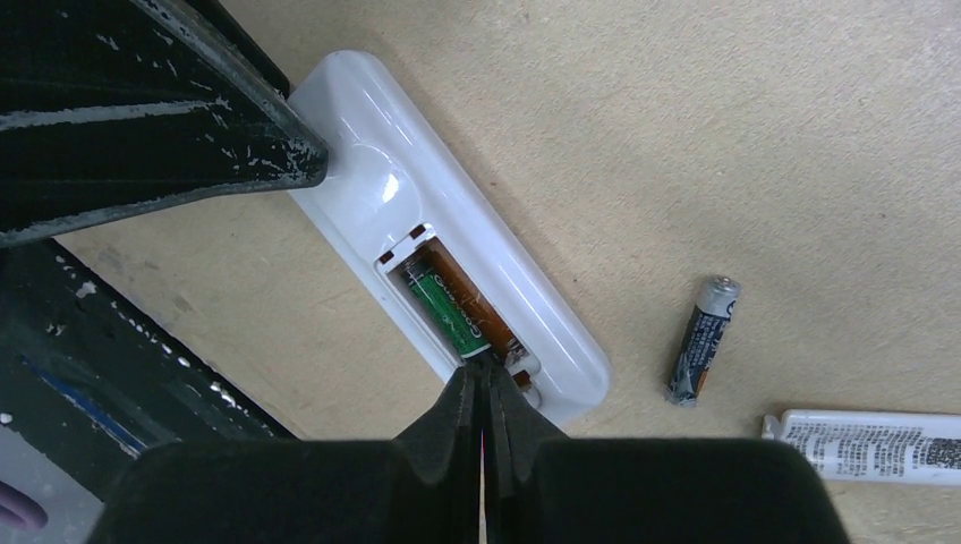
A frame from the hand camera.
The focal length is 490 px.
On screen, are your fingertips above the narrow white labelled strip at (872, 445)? yes
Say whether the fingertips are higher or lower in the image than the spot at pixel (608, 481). higher
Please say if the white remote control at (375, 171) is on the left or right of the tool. left
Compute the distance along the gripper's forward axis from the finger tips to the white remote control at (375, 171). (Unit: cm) approximately 3.7 cm
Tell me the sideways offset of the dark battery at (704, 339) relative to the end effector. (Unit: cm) 6.6 cm to the right
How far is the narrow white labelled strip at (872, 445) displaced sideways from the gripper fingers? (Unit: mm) 118 mm to the right
